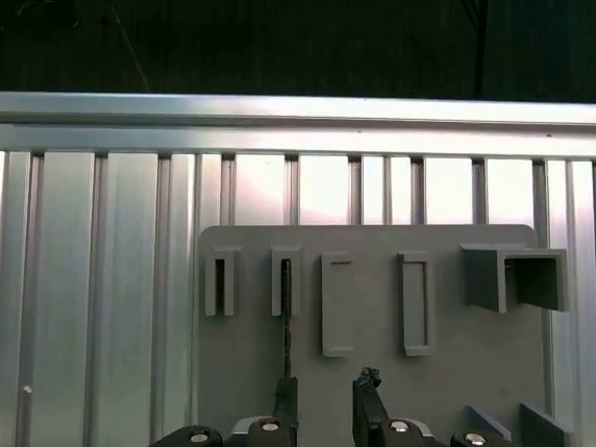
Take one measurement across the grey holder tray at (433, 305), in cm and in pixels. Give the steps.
Actual span ≈ 20.7 cm
Opposite edges: (200, 343), (542, 341)
Apparent span = √((542 - 200)² + (343 - 341)²) = 342 px
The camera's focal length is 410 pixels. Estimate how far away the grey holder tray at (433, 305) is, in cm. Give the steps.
Distance = focal length · actual span / apparent span = 410 · 20.7 / 342 = 24.8 cm
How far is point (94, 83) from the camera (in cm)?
105.4
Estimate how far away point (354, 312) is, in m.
0.25
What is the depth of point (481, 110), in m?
0.26
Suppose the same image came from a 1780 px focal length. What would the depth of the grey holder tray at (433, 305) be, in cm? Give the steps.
Distance = focal length · actual span / apparent span = 1780 · 20.7 / 342 = 107.7 cm
